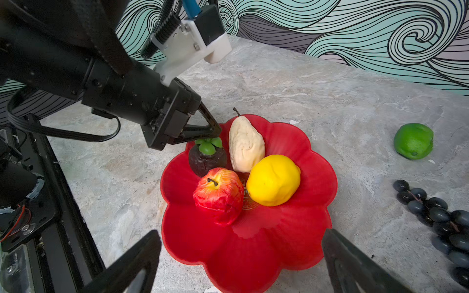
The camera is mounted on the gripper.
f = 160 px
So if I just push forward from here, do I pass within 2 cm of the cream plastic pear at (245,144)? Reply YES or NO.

NO.

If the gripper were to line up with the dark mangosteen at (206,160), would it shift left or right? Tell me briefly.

Measured against the claw, the dark mangosteen at (206,160) lies left.

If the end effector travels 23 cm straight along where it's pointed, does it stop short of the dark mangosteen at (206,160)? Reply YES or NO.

NO.

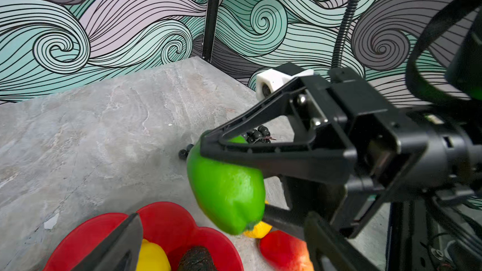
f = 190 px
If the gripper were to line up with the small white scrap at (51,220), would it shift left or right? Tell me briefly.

Measured against the claw, the small white scrap at (51,220) lies left.

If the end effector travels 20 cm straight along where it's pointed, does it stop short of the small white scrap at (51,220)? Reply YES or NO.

NO.

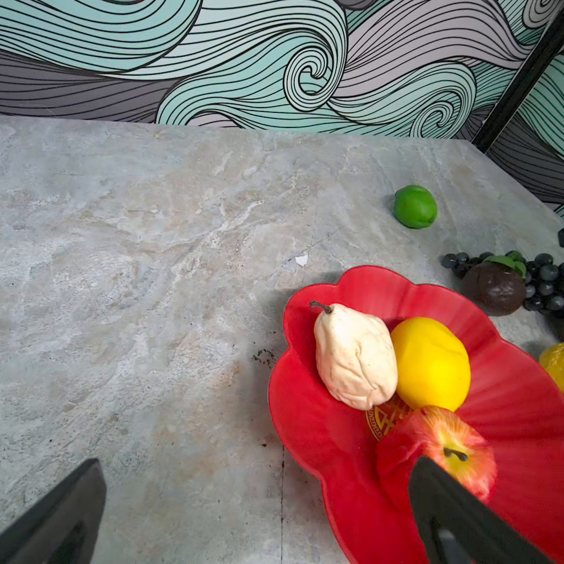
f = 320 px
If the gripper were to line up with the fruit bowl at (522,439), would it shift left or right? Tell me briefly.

Measured against the claw, the fruit bowl at (522,439) lies right.

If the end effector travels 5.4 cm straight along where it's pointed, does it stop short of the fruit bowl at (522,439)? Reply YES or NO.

YES.

